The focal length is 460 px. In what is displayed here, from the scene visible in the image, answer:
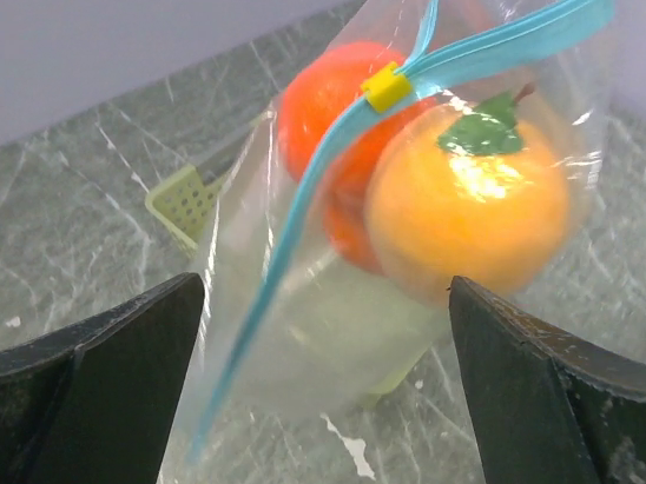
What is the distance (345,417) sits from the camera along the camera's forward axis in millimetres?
405

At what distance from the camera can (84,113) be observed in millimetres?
648

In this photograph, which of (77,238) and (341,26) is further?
(341,26)

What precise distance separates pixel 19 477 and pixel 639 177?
674 millimetres

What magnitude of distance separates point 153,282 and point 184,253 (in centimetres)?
4.3

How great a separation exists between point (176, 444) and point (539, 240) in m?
0.355

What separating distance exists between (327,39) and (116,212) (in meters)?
0.439

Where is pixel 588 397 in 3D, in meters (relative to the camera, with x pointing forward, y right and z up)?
(0.071, 0.042, -0.025)

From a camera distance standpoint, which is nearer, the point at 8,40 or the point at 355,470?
the point at 355,470

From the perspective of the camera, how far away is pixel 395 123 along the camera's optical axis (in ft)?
0.550

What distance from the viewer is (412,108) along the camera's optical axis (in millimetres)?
167

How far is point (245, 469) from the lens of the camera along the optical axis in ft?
1.258

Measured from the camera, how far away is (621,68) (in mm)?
657

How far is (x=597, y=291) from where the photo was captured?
1.539 feet

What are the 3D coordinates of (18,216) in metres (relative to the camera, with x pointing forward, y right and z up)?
(0.544, -0.352, 0.030)

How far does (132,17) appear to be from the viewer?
23.96 inches

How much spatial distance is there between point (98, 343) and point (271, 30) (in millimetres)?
766

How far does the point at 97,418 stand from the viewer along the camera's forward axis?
0.309ft

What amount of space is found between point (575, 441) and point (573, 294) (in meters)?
0.452

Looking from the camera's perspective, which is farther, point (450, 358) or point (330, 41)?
point (330, 41)

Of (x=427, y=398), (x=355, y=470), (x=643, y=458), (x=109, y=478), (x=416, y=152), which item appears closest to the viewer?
(x=643, y=458)

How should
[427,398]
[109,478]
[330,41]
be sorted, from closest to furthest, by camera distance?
[109,478], [427,398], [330,41]

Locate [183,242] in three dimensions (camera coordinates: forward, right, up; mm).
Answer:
(431, -128, 0)
